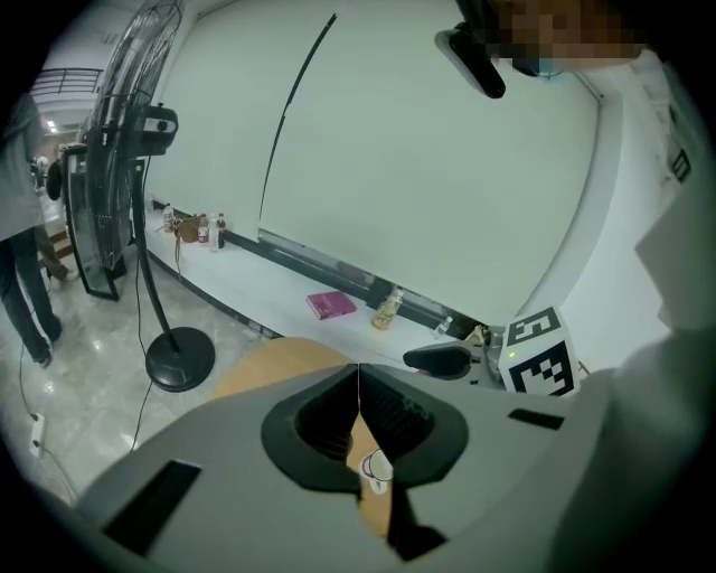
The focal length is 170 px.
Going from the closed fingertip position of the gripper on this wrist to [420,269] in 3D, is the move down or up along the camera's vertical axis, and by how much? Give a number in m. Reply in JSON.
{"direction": "up", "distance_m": 0.131}

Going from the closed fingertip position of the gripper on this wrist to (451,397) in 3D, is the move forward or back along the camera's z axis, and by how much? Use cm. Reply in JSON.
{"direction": "back", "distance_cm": 5.3}

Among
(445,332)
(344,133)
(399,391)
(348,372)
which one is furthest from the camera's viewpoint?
(445,332)

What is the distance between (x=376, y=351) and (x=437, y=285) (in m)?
0.48

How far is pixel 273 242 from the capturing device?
3.608 feet

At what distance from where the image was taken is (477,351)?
0.593 feet

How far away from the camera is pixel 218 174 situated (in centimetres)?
76.8

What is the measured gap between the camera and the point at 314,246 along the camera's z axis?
86.9 cm

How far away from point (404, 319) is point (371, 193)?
77.3 centimetres

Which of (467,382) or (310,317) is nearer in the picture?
(467,382)

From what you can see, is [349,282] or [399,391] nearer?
[399,391]

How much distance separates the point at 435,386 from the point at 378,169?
82.1 cm

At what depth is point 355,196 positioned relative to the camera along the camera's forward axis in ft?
2.40

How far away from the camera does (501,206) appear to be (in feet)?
2.06

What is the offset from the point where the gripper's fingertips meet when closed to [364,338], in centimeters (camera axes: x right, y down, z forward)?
(2.5, 21.9, 71.3)

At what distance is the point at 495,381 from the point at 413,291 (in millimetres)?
785

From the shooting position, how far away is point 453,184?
634 mm

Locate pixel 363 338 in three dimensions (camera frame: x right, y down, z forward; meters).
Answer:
(0.027, 0.273, 0.824)

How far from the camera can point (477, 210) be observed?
0.66m

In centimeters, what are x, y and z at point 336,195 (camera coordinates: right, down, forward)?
(-10.1, -42.2, 74.3)

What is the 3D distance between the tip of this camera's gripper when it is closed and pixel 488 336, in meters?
0.15

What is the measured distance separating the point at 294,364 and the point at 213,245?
3.155ft

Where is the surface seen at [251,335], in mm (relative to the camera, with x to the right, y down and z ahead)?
(-682, 327, 956)

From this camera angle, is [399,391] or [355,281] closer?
[399,391]

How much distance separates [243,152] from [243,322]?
41.38 inches

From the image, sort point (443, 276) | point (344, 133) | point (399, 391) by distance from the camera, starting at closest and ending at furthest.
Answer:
point (399, 391) → point (344, 133) → point (443, 276)

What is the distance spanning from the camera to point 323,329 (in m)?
0.82
